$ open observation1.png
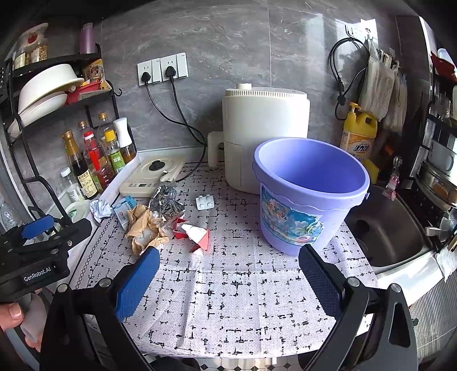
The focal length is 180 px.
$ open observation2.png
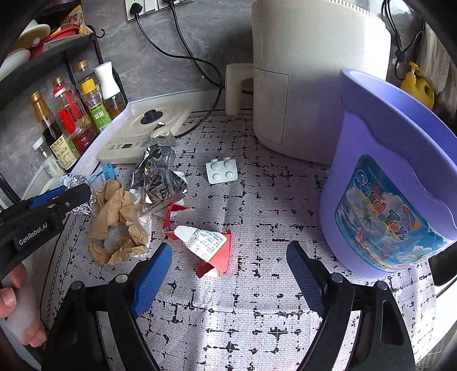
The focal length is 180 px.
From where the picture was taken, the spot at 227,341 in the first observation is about 18.8 cm away.
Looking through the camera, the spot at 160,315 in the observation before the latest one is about 21.9 cm away.
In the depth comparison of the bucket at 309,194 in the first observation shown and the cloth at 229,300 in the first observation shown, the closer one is the bucket.
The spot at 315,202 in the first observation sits 18.6 cm from the camera.
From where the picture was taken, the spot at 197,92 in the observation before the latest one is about 49.0 cm away.
